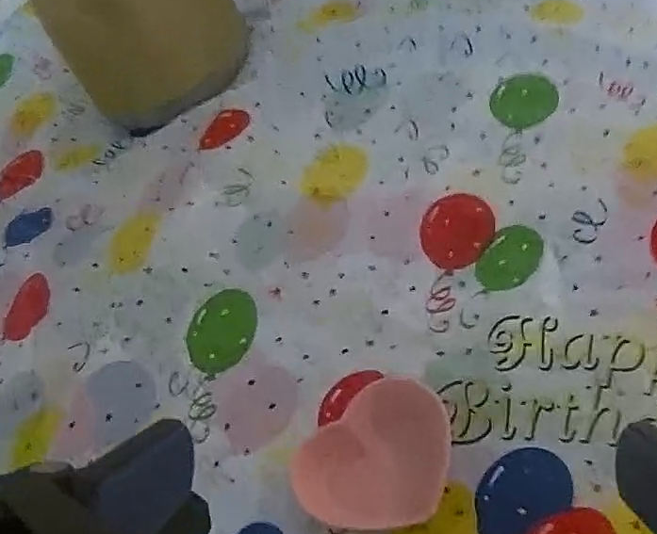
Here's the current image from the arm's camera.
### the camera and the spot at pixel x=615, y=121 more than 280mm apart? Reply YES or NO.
YES

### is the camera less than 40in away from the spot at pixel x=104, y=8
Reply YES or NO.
YES

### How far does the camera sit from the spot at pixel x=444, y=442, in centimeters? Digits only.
29.3

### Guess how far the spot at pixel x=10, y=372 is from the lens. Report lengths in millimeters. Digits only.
428

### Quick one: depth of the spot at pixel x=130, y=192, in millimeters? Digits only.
486

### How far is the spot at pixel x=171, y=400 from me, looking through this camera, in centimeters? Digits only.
38.4

